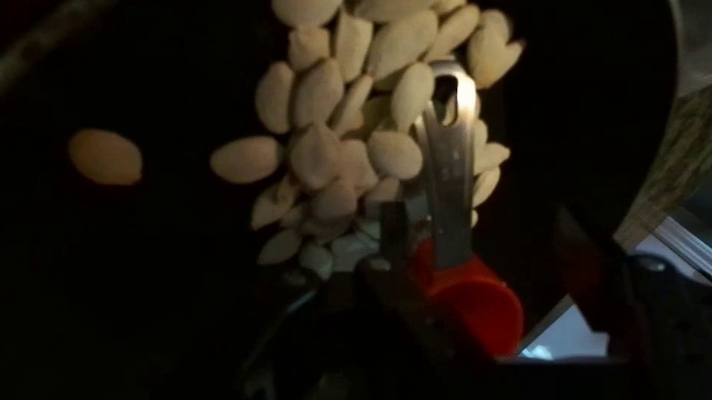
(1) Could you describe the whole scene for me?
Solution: A pile of pale, flat oval seeds, like pumpkin seeds, lies on a dark surface that looks like a pan or bowl. A utensil with a metal piece and a bright red part is over them, near the dark parts of a gripper. The lighting is dim, and a lighter surface shows at the right edge.
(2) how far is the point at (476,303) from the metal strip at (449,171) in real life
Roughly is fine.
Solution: 4 cm
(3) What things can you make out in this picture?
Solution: Pale seeds, a dark pan or bowl, a metal and red utensil, gripper parts
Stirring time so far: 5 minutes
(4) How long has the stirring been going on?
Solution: 5 minutes
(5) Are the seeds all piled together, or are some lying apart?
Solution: Mostly piled, with one lying well apart
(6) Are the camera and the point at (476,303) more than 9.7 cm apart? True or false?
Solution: true
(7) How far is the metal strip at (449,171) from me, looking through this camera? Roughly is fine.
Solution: 16 cm
